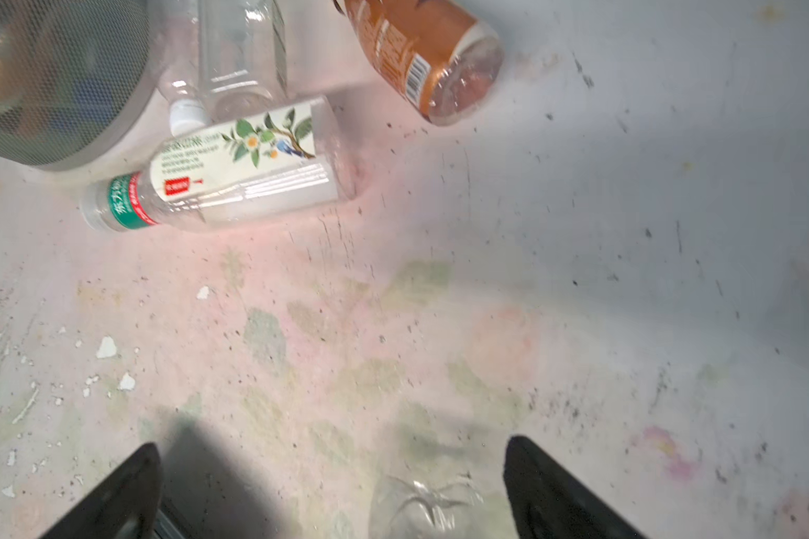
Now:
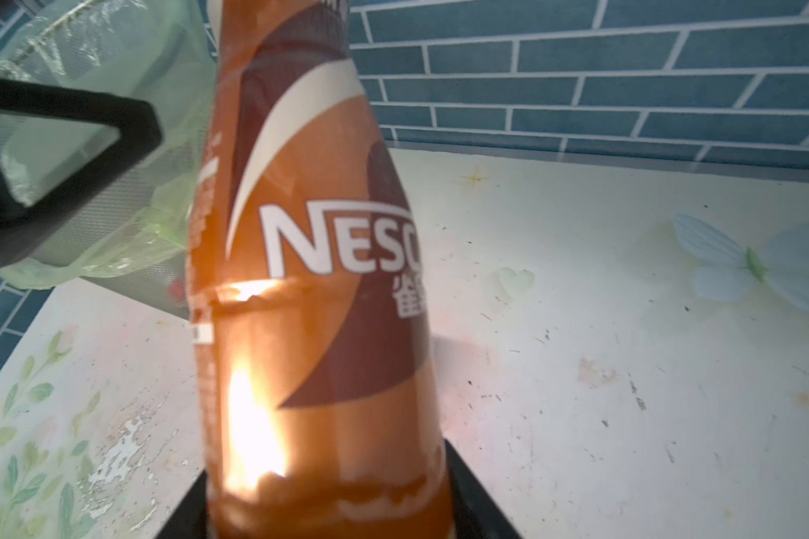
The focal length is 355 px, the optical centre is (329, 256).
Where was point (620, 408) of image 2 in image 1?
[565, 95]
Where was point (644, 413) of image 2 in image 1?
[593, 90]
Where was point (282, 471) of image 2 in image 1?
moved
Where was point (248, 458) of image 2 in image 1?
moved
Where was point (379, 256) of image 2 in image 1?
moved
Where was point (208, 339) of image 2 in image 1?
moved
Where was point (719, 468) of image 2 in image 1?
[678, 121]
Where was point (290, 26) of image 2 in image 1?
moved
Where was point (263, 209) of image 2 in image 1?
moved
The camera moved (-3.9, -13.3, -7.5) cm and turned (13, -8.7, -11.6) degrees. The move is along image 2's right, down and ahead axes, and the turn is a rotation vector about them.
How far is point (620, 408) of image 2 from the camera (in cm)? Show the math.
Match in image 1: (565, 95)
Lens distortion: small, but non-square pixels can throw off triangulation
Depth by eye ≈ 30.1 cm
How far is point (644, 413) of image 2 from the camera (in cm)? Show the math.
Match in image 1: (593, 90)
Lens distortion: small, but non-square pixels can throw off triangulation
Depth by eye ≈ 29.5 cm
